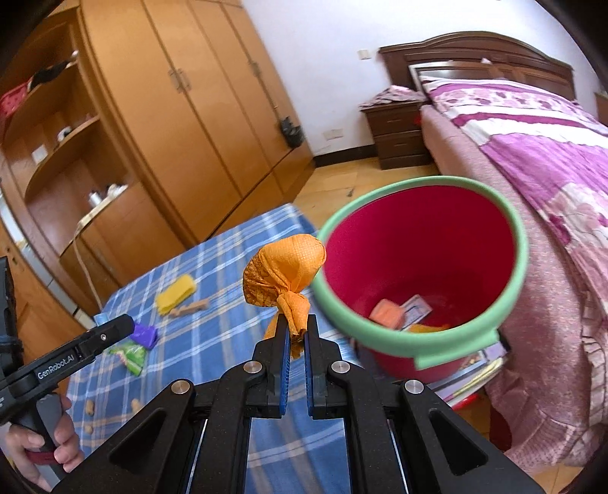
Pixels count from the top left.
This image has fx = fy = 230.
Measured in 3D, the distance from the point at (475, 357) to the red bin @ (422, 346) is 0.275 meters.
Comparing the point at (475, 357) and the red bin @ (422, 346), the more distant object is the point at (475, 357).
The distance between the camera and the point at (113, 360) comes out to 0.297 meters.
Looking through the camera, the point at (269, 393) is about 0.068 meters away.
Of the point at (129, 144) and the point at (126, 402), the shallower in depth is the point at (126, 402).
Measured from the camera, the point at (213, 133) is 1.036 meters away.
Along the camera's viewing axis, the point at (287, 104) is 1.708 meters out.
